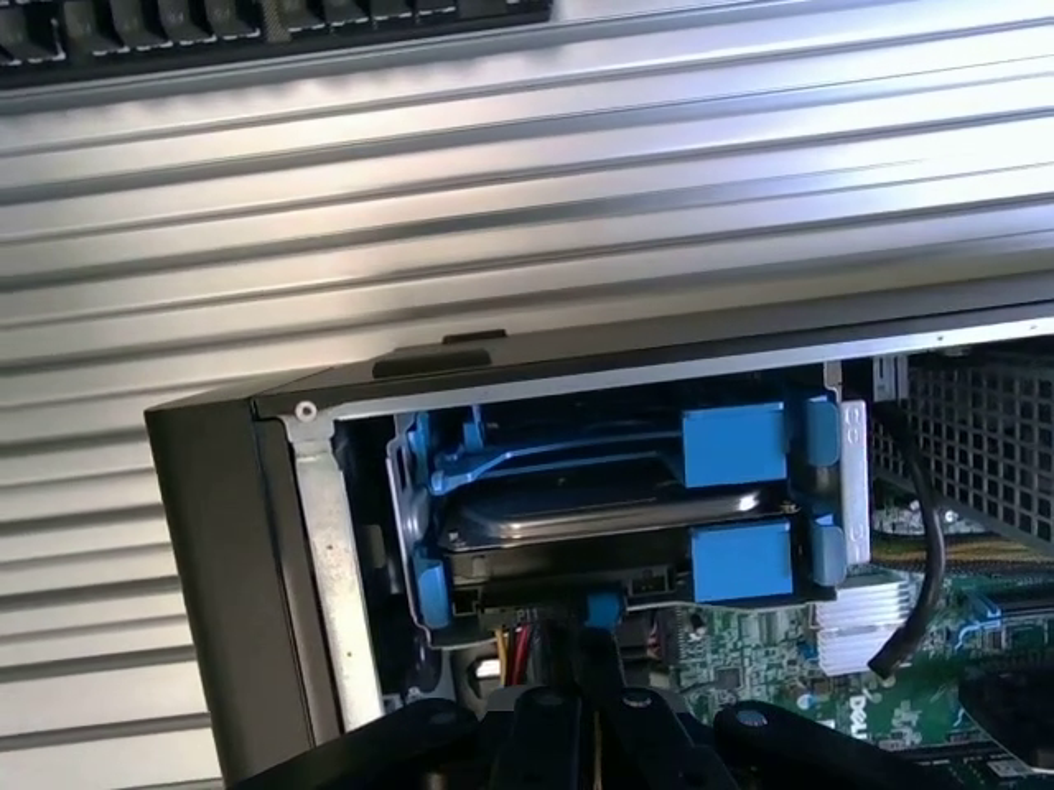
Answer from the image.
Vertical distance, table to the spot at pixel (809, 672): 26 mm.
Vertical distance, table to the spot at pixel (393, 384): 175 mm.
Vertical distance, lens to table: 327 mm.
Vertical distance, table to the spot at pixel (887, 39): 0 mm.
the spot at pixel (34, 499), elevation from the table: 0 mm.
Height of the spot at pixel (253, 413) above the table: 177 mm.
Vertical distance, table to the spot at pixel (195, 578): 176 mm.
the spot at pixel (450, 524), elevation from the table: 145 mm.
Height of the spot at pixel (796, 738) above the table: 243 mm.
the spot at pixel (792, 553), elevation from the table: 161 mm.
